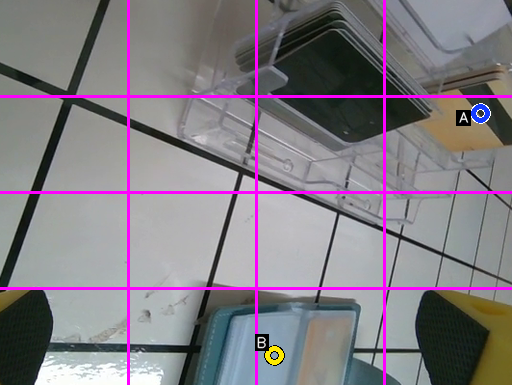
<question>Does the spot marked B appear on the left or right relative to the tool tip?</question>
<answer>Right.</answer>
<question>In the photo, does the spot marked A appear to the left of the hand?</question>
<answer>No.</answer>
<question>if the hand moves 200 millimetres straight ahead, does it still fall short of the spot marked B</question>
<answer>No.</answer>
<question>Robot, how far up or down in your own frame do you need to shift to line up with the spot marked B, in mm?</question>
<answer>124 millimetres down.</answer>
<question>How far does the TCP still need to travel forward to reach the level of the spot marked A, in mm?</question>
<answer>137 millimetres.</answer>
